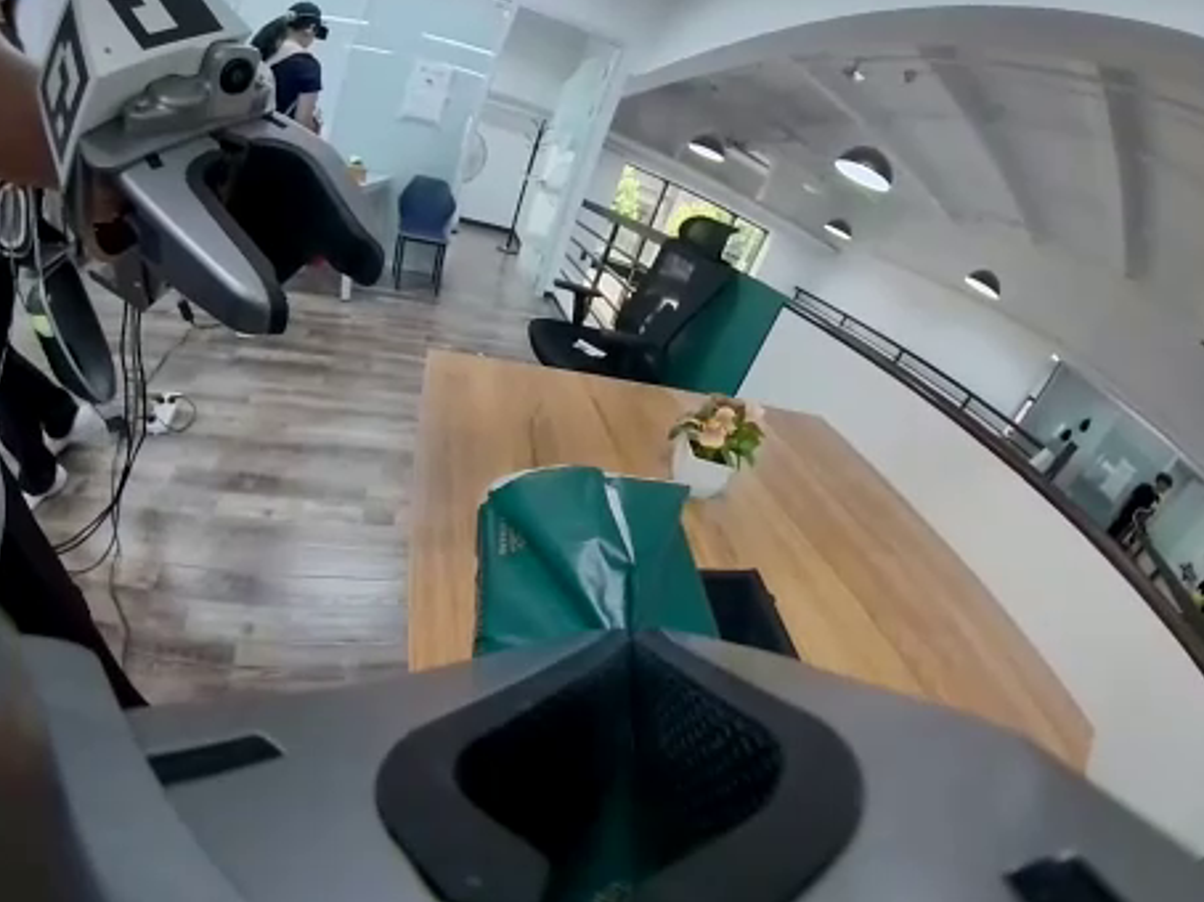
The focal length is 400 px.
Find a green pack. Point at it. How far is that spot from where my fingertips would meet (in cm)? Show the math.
Where the fingertips would meet: at (616, 618), depth ≈ 10.7 cm
Green pack: at (558, 555), depth ≈ 12.7 cm
Ahead = object depth - fingertip depth = 12.7 - 10.7 = 2.0 cm
Right of the fingertips ≈ -2.0 cm
Down from the fingertips ≈ -1.2 cm
Straight-line distance = sqrt(ahead^2 + right^2 + down^2) = sqrt(2.0^2 + (-2.0)^2 + (-1.2)^2) = 3.1 cm
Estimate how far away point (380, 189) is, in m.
2.563
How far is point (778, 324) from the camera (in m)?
1.307
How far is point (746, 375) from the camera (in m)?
1.426
